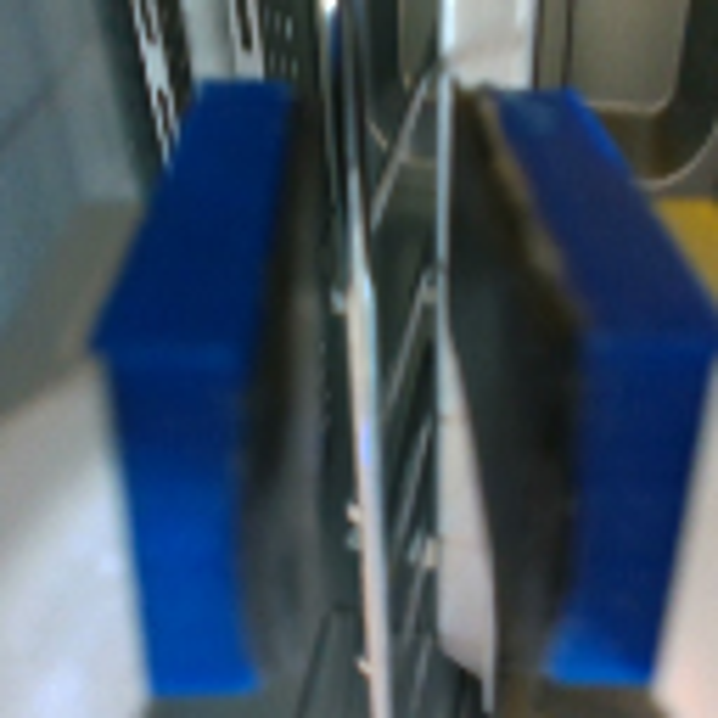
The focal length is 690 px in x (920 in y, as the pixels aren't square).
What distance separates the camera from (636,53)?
11.46 inches

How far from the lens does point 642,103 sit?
0.29 metres
